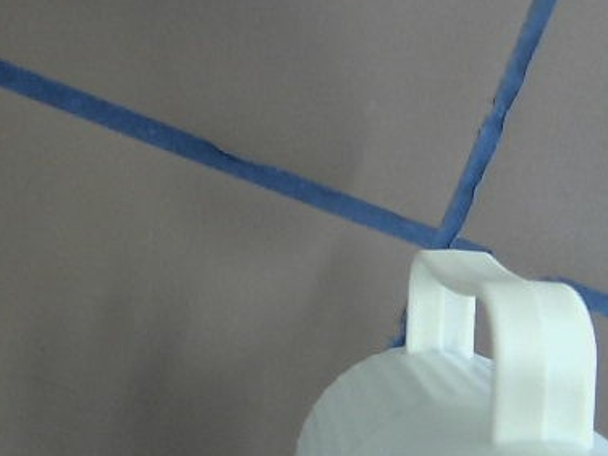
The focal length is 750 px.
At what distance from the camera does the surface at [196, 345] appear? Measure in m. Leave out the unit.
0.322

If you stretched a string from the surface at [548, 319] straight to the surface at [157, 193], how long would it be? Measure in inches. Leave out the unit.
7.5

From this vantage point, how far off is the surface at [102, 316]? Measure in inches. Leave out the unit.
12.3

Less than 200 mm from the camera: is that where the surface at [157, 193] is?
Nope.

